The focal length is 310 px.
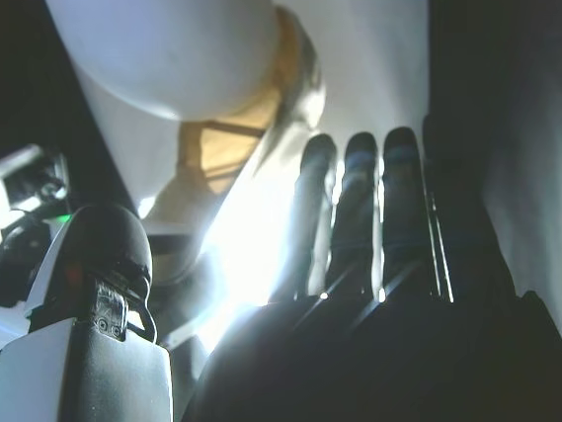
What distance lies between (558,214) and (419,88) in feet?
0.967

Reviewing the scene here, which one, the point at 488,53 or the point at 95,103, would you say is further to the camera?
the point at 95,103

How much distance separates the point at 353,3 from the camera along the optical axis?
18.56 inches

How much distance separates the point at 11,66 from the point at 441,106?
77.7cm

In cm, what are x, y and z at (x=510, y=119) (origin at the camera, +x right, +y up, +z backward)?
(36.2, 14.6, -44.7)

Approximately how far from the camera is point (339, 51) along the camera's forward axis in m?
0.508

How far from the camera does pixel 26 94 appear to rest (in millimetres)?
602

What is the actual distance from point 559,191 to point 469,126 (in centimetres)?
17.2

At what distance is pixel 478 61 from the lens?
44.9cm

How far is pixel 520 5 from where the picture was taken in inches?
15.12

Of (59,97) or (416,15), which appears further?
(59,97)

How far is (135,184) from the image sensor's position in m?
0.695

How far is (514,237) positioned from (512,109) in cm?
22.3

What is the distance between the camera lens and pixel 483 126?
488mm

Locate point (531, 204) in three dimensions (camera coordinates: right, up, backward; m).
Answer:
(0.404, 0.011, -0.453)

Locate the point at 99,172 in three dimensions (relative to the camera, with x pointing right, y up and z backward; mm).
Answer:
(-375, 80, -673)

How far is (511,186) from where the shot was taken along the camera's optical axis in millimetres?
481

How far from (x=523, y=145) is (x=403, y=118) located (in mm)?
196

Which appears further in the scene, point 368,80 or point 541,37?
point 368,80

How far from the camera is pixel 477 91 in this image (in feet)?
1.538

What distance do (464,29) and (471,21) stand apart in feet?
0.044
